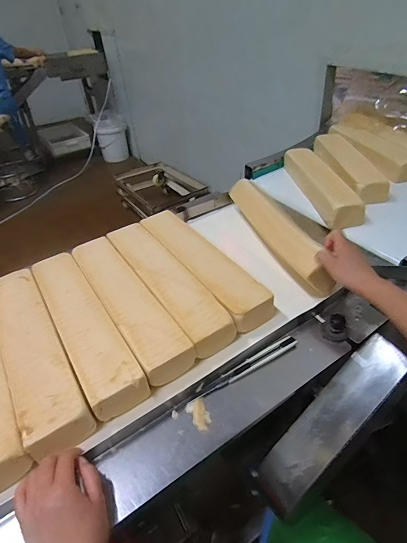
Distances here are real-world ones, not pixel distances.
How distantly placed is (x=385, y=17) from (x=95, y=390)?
4.278ft

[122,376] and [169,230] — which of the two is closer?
[122,376]

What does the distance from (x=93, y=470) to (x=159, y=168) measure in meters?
2.607

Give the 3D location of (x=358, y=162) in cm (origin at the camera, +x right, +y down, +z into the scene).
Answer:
(42.1, -29.5, 91.6)

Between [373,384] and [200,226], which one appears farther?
[200,226]

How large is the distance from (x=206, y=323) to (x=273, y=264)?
0.234 m

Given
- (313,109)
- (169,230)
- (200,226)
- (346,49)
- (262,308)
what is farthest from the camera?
(313,109)

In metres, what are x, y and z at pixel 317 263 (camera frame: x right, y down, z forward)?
(0.187, -0.014, 0.558)

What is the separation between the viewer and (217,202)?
86.6 centimetres

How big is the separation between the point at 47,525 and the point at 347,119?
1.319 metres

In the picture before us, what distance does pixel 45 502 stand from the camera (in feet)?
1.142

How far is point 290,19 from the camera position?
1.308 m

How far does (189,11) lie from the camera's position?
1833 mm

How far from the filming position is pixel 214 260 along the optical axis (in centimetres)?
63.3

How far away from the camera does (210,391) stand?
48.3cm

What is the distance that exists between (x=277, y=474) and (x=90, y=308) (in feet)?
1.331

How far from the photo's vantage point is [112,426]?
18.23 inches

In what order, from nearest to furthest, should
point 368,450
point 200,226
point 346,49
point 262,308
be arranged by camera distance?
point 262,308 < point 200,226 < point 368,450 < point 346,49

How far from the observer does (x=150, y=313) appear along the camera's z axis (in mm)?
547

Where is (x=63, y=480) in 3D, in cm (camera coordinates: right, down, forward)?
(-14.5, 21.7, 36.2)

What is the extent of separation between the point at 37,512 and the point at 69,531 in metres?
0.040

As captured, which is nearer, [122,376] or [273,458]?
[122,376]

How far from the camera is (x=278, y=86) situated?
155.6cm
